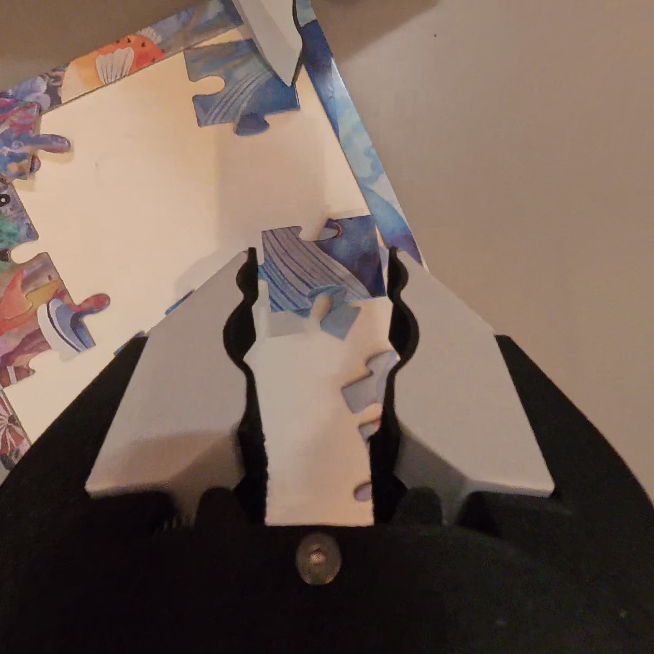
the spot at pixel (x=315, y=132) camera depth (cm) = 17.1
farther of the spot at pixel (x=561, y=265) and the spot at pixel (x=513, y=652) = spot at pixel (x=561, y=265)
depth reading for the spot at pixel (x=291, y=0) (cm) = 12.2
estimated depth of the spot at pixel (x=351, y=182) (cm) = 17.5
depth of the spot at pixel (x=311, y=514) (cm) = 19.8
Distance (the spot at pixel (x=291, y=0), the spot at pixel (x=315, y=132)) (cm) = 5.4
